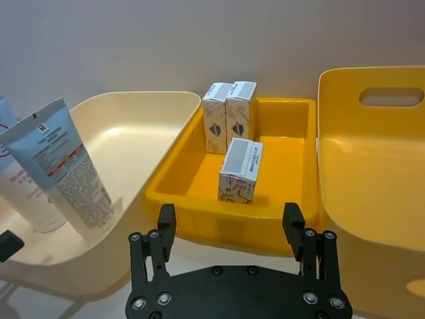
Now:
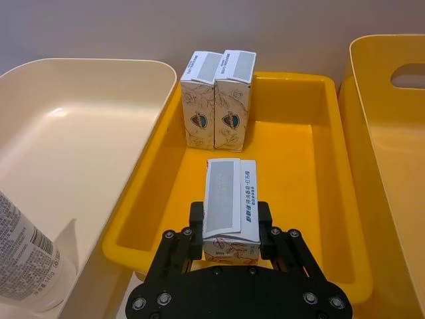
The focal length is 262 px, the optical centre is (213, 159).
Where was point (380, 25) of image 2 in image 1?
[342, 62]
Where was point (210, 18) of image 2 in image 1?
[224, 61]
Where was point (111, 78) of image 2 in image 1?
[154, 105]
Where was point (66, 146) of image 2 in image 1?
[118, 153]
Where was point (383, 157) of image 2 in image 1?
[360, 160]
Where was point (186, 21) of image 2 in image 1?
[208, 63]
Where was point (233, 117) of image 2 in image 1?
[239, 126]
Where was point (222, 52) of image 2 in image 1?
[233, 83]
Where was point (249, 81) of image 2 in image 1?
[249, 98]
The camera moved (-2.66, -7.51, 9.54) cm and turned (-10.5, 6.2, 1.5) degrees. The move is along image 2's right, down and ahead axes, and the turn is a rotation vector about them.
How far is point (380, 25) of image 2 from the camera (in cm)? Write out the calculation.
In image 1: (342, 62)
Lens distortion: small
With the camera's turn undone = (342, 62) rotated by (10.5, -6.2, -1.5) degrees = (315, 6)
Disparity in x = 315 − 380 = -65 px
Pixels from centre = 315 − 213 = 102 px
Depth = (focal length × move right − pixels from centre × move ahead) ÷ disparity = (262 × (-2.66) − 102 × 9.54) ÷ (-65) = (-696.92 − 973.08) ÷ (-65) = -1670 ÷ (-65) = 25.7 cm
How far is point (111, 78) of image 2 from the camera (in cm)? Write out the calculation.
In image 1: (154, 105)
Lens distortion: small
With the camera's turn undone = (154, 105) rotated by (10.5, -6.2, -1.5) degrees = (117, 52)
Disparity in y = 52 − 78 = -26 px
Pixels from centre = 52 − 159 = -107 px
Depth = (focal length × move down − pixels from centre × move ahead) ÷ disparity = (262 × (-7.51) − (-107) × 9.54) ÷ (-26) = (-1967.62 − (-1020.78)) ÷ (-26) = -946.84 ÷ (-26) = 36.4 cm
